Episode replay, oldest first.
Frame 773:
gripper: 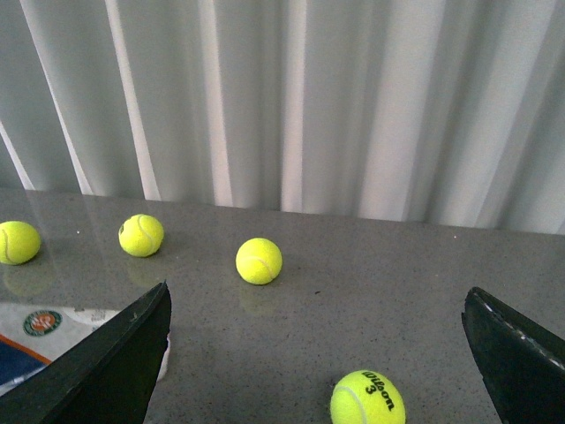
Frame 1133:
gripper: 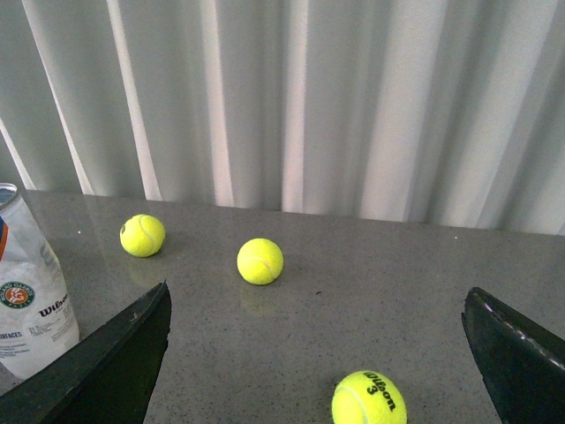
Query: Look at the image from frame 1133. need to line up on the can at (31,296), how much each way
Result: 24 cm left and 15 cm down, then it's aligned.
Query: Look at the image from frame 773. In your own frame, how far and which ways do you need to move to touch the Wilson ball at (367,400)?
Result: Looks like 6 cm right, 22 cm down and 11 cm forward.
